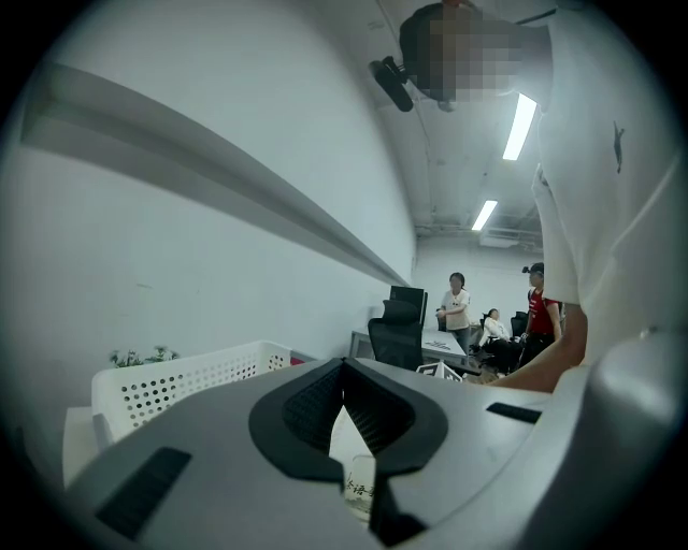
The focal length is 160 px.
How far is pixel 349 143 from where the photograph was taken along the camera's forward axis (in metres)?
0.915

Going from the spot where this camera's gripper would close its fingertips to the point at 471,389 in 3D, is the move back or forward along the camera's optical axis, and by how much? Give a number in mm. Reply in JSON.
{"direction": "back", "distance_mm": 56}

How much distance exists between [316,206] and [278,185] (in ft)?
0.662

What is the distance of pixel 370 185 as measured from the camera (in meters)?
1.245

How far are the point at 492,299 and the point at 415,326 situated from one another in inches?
158.27

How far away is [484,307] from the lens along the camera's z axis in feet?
11.147

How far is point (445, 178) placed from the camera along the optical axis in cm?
239.2

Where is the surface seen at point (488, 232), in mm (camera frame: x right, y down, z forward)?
(3687, -1121, 3285)

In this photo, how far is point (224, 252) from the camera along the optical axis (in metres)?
0.512

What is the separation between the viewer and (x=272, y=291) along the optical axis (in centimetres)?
71.8

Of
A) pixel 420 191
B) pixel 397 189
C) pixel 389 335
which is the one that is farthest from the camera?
pixel 420 191

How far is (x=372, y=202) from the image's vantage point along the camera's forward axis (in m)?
1.298

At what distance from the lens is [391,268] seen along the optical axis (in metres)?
1.986

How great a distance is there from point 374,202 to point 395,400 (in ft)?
4.897

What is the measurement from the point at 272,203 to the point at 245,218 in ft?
0.528

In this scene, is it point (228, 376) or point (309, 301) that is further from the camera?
point (309, 301)

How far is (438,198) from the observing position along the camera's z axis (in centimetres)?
292.3

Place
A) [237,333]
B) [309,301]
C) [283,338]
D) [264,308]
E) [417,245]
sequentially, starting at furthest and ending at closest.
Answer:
[417,245]
[309,301]
[283,338]
[264,308]
[237,333]

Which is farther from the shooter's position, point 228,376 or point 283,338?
point 283,338

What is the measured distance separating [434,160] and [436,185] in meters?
0.603

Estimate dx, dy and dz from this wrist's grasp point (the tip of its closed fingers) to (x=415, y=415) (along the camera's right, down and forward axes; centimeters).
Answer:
(1.8, -0.2, -6.4)

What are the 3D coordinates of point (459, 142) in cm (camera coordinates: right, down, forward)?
(165.1, -192.8, 163.9)

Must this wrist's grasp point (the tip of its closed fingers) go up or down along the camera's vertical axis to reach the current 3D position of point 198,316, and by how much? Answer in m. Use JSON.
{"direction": "down", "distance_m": 0.083}

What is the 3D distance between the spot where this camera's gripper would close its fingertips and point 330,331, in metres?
1.130

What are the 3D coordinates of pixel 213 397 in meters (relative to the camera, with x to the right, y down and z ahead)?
(-0.056, 0.052, 0.048)

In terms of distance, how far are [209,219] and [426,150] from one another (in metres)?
2.755

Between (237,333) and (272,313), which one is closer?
(237,333)
